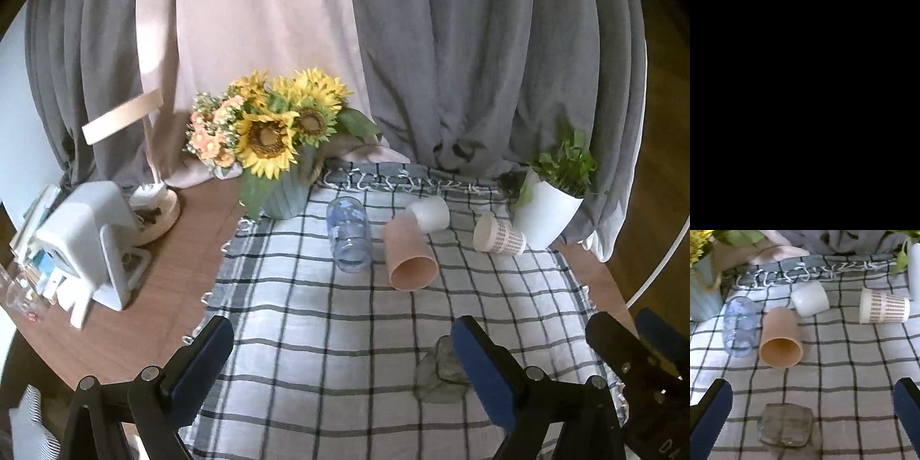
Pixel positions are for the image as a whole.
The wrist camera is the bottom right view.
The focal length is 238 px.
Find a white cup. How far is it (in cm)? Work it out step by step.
Pixel: (810, 298)
Opposite edges: (792, 304), (825, 292)
Size in the image = √((825 - 792)² + (304 - 292)²) = 35 px
Physical size ≈ 7.0 cm
Depth = focal length × physical size / size in the image = 238 × 7.0 / 35 = 47.6 cm
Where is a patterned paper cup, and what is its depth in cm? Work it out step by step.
Pixel: (884, 306)
Opposite edges: (883, 323), (885, 292)
Size in the image = √((885 - 883)² + (323 - 292)²) = 31 px
Physical size ≈ 5.9 cm
Depth = focal length × physical size / size in the image = 238 × 5.9 / 31 = 45.3 cm
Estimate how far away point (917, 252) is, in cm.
40.2
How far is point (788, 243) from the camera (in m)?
0.65
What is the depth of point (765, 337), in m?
0.39
